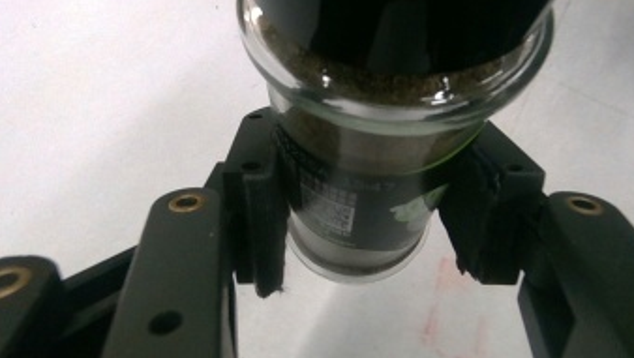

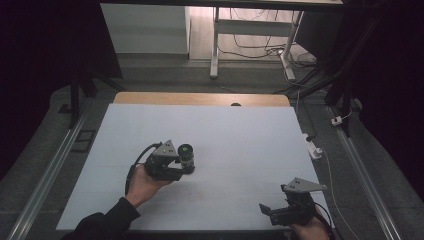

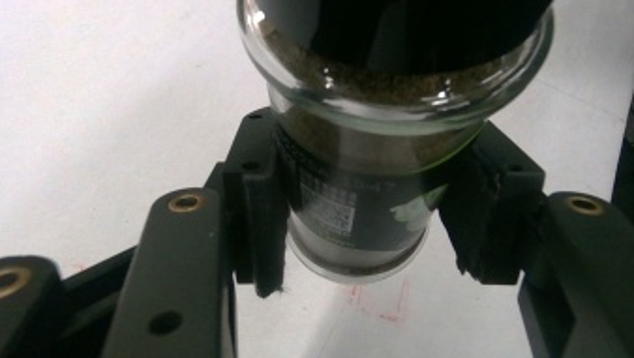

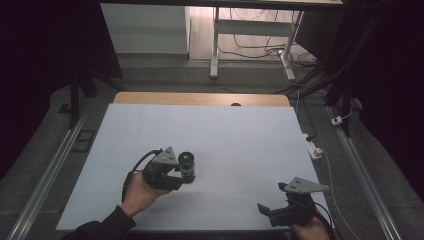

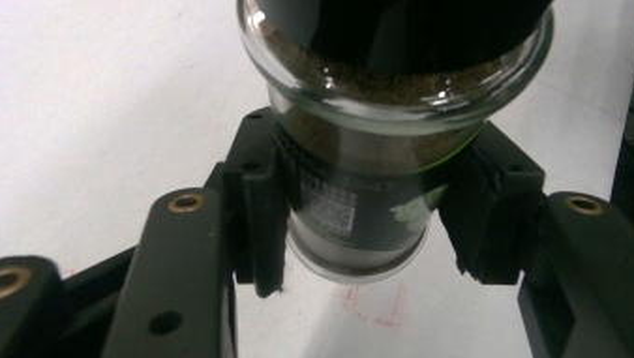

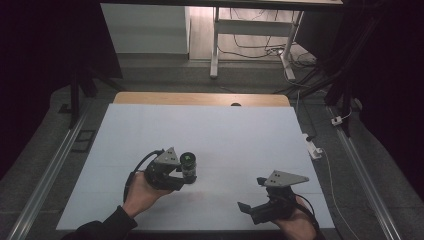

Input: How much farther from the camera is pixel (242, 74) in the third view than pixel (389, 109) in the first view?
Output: 19.0cm
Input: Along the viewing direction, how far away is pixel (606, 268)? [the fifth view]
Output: 6.0cm
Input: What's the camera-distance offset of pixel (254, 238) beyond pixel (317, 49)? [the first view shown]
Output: 2.6cm
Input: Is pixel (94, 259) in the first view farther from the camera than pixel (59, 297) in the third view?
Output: yes
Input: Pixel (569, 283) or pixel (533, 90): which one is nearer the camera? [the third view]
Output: pixel (569, 283)
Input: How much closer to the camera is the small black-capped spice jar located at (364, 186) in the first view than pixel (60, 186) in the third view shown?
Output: 12.8cm
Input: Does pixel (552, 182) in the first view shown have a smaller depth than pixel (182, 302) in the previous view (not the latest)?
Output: no
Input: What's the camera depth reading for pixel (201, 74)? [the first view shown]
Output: 24.4cm
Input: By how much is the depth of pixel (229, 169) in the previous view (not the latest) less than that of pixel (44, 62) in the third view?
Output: 15.9cm
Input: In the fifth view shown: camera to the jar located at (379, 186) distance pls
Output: 8.2cm
